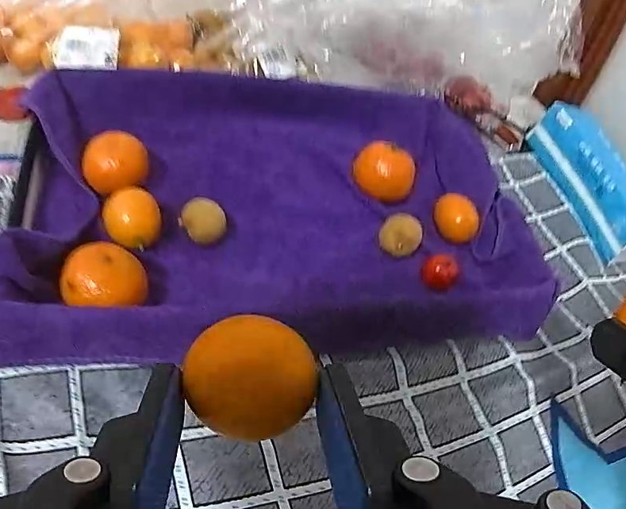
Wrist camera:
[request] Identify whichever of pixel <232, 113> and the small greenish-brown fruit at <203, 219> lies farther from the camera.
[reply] pixel <232, 113>
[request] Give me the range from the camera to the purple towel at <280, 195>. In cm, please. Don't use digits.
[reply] thirty-two centimetres
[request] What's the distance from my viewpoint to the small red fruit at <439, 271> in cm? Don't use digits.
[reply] thirty centimetres
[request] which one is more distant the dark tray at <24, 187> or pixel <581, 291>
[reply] pixel <581, 291>
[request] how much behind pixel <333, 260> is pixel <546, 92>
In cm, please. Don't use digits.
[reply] thirty-seven centimetres
